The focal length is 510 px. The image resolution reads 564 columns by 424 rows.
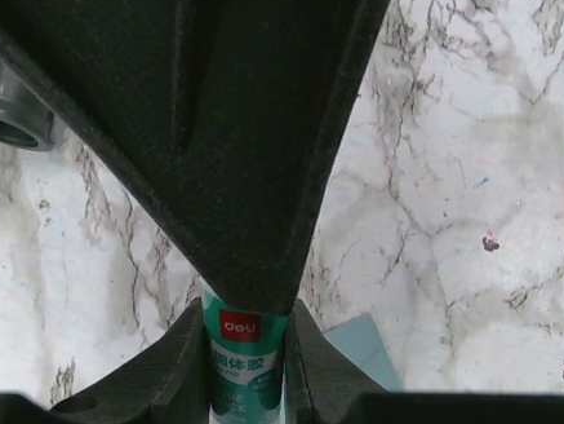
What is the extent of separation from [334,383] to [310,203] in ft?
0.099

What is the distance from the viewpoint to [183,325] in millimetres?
118

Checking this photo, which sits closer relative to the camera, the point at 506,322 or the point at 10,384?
the point at 506,322

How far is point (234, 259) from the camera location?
3.45 inches

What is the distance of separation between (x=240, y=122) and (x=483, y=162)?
0.257 meters

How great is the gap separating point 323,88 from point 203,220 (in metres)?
0.028

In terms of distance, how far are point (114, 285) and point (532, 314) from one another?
9.64 inches

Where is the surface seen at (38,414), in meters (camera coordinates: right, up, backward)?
(-0.019, -0.016, -0.038)

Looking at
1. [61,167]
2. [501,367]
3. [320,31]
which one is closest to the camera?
[320,31]

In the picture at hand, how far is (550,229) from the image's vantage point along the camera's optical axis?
0.288 m

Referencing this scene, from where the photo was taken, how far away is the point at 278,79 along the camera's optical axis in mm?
74

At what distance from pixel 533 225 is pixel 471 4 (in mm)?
143

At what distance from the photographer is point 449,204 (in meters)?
0.297

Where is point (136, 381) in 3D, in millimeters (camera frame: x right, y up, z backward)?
(-25, -29, -83)

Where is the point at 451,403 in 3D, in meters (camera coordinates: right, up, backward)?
(0.011, -0.013, -0.033)

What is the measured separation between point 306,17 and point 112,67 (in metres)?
0.027

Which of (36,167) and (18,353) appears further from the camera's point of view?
(36,167)

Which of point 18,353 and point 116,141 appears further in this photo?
point 18,353

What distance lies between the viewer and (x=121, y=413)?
0.067 m

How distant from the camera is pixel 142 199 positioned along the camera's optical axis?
81 mm

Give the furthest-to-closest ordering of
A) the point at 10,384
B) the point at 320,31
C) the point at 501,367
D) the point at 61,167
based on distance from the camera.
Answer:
the point at 61,167, the point at 10,384, the point at 501,367, the point at 320,31

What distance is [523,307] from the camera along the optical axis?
0.279 metres

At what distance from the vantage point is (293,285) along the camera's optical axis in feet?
0.303
